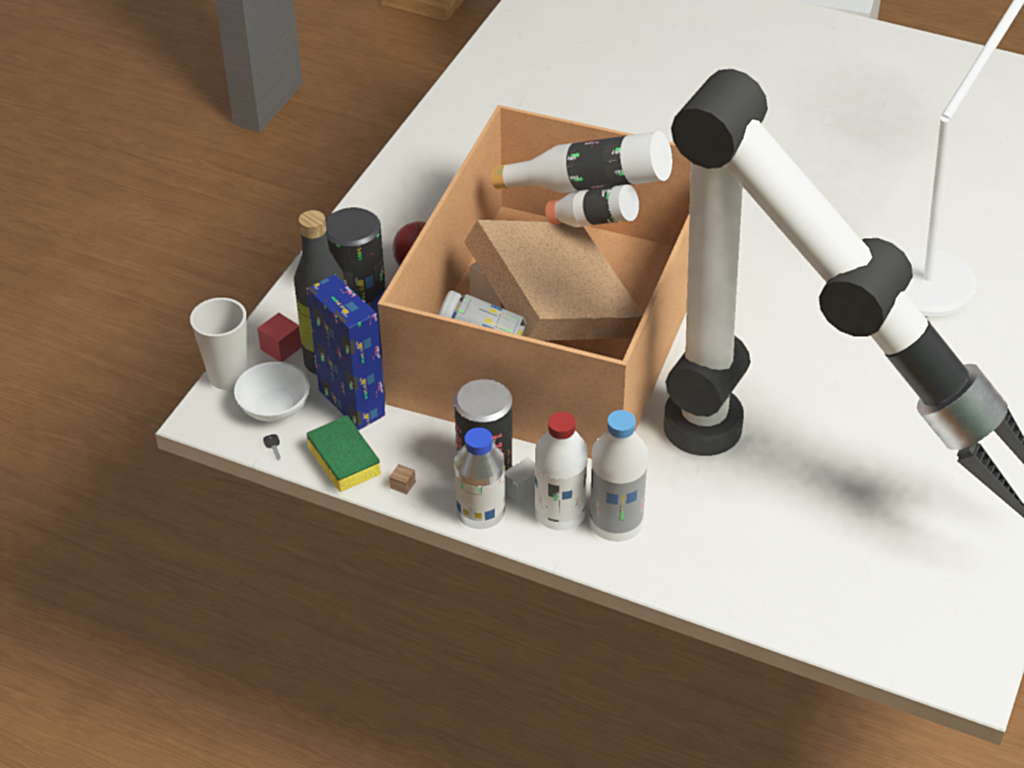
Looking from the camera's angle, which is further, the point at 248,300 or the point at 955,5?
the point at 955,5

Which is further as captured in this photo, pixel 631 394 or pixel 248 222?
pixel 248 222

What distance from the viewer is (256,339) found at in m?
2.307

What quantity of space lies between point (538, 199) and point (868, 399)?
530 millimetres

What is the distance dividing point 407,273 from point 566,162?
24.9 cm

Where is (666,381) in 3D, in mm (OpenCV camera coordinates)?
(179, -3, 2113)

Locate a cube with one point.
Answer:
[402,479]

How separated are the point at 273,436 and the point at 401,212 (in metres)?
0.437

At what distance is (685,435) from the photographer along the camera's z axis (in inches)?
84.41

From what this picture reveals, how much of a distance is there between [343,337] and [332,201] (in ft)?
4.484

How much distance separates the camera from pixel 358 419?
218.1 cm

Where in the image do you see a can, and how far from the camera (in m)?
(358,250), 2.278 m

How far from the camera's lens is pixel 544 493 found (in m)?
2.049

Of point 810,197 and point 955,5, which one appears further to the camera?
point 955,5

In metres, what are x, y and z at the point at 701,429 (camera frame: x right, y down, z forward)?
(0.223, 0.054, 2.146)

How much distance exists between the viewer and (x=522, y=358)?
81.98 inches

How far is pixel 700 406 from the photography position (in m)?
2.109

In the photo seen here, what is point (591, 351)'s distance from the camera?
228.4 centimetres

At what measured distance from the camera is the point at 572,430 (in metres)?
1.993
